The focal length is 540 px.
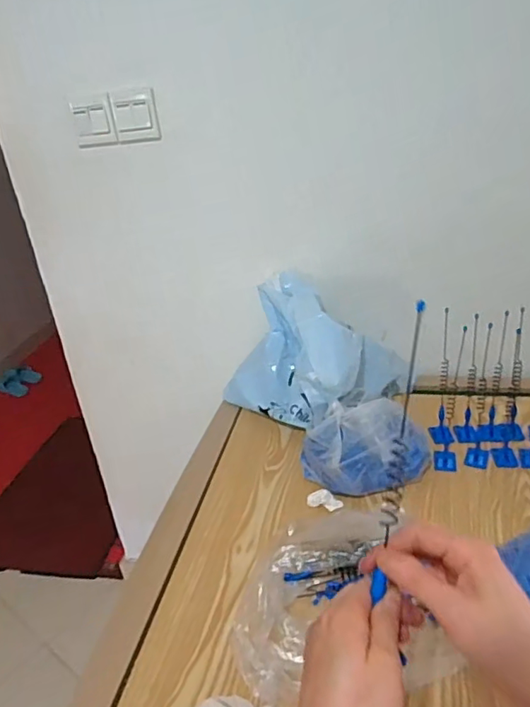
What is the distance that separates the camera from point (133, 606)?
729mm

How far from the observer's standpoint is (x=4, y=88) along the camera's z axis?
1.059 m

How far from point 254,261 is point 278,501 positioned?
23.10 inches

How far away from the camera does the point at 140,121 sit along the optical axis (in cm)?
104.2

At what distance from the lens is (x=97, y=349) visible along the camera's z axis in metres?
1.368

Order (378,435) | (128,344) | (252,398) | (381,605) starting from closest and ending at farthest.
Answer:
(381,605), (378,435), (252,398), (128,344)

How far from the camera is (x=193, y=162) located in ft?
3.588

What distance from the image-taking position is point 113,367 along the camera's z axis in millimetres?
1395

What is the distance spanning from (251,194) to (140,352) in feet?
1.674

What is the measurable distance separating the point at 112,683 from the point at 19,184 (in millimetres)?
987

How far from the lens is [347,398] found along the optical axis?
2.918ft

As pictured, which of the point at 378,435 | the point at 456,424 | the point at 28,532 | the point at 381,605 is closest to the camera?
the point at 381,605

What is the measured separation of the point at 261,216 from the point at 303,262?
0.445ft

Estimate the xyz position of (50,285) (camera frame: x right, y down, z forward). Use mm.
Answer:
(-514, -163, 1285)

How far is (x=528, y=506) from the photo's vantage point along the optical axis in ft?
2.567

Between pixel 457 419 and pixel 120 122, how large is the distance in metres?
0.853

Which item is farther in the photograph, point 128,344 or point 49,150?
point 128,344

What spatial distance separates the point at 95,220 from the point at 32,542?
4.838ft

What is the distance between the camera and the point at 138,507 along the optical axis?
1.502m

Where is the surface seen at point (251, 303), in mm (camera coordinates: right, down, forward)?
(-33, -119, 1284)

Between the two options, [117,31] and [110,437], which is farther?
[110,437]

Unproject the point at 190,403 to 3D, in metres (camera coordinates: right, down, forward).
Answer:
(-0.198, 0.132, 1.424)

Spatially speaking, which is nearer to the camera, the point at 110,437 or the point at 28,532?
the point at 110,437
